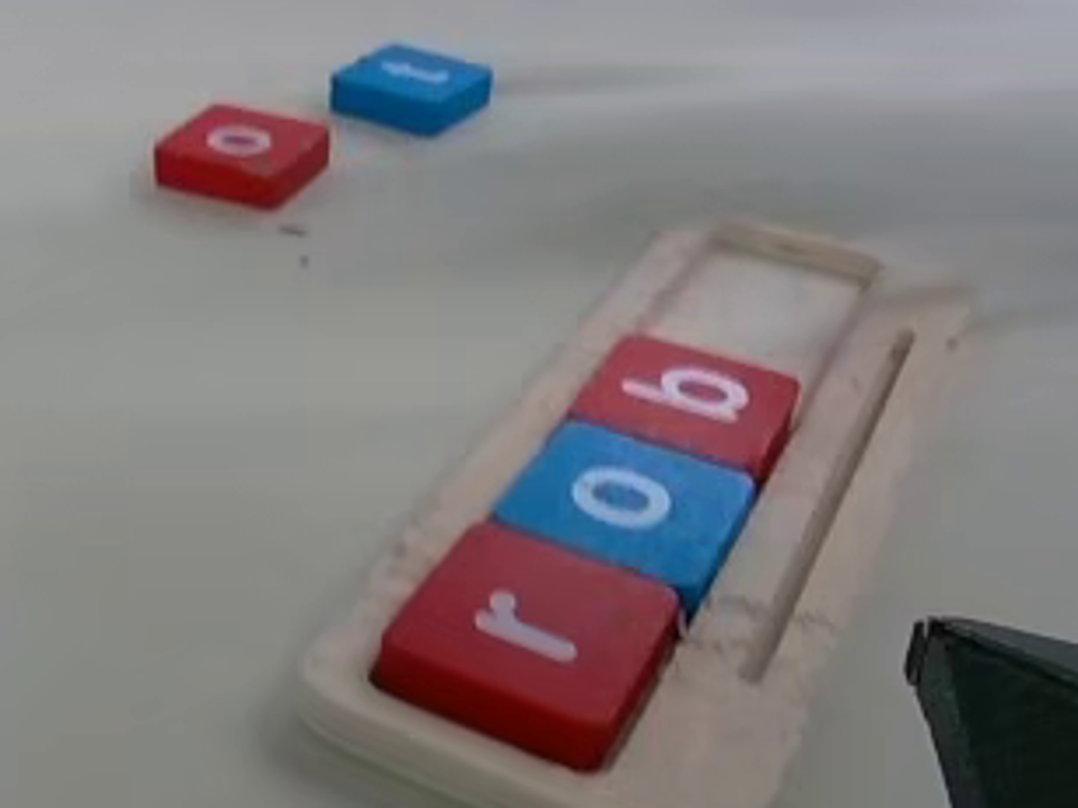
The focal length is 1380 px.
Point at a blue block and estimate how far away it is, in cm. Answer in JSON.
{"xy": [652, 512], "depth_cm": 20.7}
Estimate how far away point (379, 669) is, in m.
0.181
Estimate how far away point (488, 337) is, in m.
0.263
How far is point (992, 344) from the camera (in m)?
0.269
